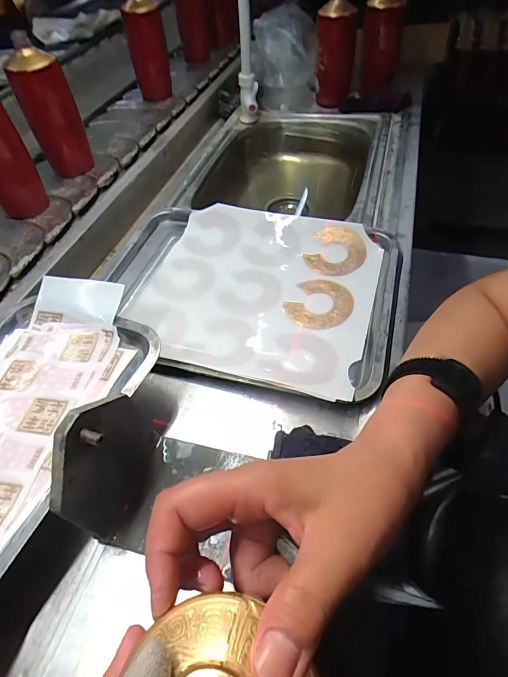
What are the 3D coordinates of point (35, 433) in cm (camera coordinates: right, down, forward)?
(-19.9, 8.6, 35.1)

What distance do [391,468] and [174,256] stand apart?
0.461m

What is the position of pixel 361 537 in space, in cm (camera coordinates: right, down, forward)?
(4.5, 8.3, 16.2)

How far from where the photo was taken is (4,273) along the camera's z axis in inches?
21.04

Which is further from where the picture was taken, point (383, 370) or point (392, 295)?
point (392, 295)

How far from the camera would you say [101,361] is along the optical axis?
39.6 cm

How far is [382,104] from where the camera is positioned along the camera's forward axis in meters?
0.875

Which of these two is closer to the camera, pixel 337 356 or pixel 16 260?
pixel 337 356

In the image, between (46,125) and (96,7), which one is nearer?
(46,125)

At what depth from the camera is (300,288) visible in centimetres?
52.1

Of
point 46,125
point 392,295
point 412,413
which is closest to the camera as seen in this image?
point 412,413

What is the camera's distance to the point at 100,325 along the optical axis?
41.3cm

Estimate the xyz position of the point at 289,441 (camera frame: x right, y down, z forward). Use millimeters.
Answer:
(30, 87, 324)

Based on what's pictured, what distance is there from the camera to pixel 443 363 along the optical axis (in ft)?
0.896

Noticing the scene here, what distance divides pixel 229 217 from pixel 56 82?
1.109ft

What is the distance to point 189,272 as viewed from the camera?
550mm

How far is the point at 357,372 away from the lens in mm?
419

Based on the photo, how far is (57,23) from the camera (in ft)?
3.741

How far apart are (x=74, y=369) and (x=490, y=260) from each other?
47.15 inches

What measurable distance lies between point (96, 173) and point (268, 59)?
1.475 feet

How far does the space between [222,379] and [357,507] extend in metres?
0.265

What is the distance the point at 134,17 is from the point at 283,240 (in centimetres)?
58.9

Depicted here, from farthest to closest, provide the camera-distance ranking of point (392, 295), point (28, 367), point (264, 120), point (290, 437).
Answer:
1. point (264, 120)
2. point (392, 295)
3. point (28, 367)
4. point (290, 437)
